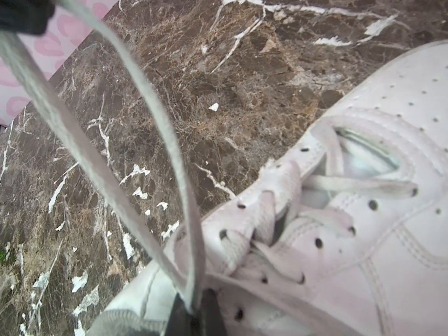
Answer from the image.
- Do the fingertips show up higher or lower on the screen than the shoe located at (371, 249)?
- lower
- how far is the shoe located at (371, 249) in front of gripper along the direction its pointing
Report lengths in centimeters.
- 1.1 cm
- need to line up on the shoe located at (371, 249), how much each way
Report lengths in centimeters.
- right: 6.8 cm, up: 1.4 cm
